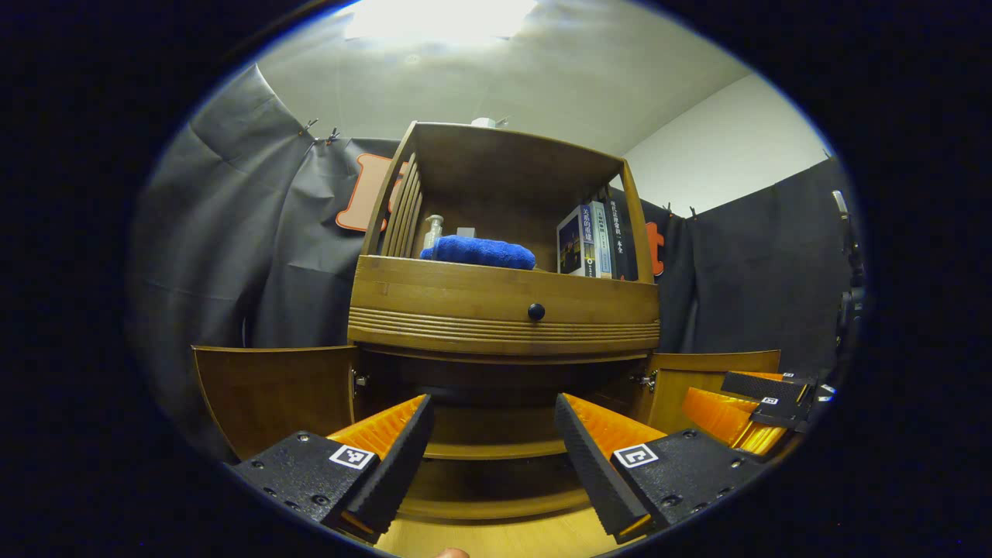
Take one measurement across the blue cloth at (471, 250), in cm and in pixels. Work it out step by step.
Physical size ≈ 17.9 cm
Opposite edges: (434, 246), (535, 257)
Size in the image = sqrt((535 - 434)^2 + (257 - 246)^2) = 102 px
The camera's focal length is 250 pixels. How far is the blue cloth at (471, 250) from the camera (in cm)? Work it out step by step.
Depth = focal length * physical size / size in the image = 250 * 17.9 / 102 = 43.9 cm
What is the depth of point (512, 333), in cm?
35.2
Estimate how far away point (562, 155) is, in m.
0.59
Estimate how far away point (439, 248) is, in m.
0.41
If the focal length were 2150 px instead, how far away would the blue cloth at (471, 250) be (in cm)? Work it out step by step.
Depth = focal length * physical size / size in the image = 2150 * 17.9 / 102 = 377.3 cm
